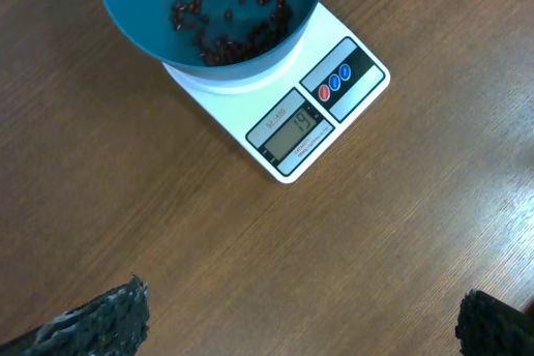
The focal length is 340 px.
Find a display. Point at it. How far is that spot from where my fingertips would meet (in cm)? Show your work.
Where the fingertips would meet: pixel (306, 306), depth ~ 9.5 cm
Display: pixel (300, 123), depth ~ 31.8 cm
Ahead = object depth - fingertip depth = 31.8 - 9.5 = 22.3 cm
Right of the fingertips ~ -0.8 cm
Down from the fingertips ~ -9.4 cm
Distance = sqrt(ahead**2 + right**2 + down**2) = sqrt(22.3**2 + (-0.8)**2 + (-9.4)**2) = 24.2 cm
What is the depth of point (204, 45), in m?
0.30
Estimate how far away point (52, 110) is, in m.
0.33
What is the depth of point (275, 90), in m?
0.32
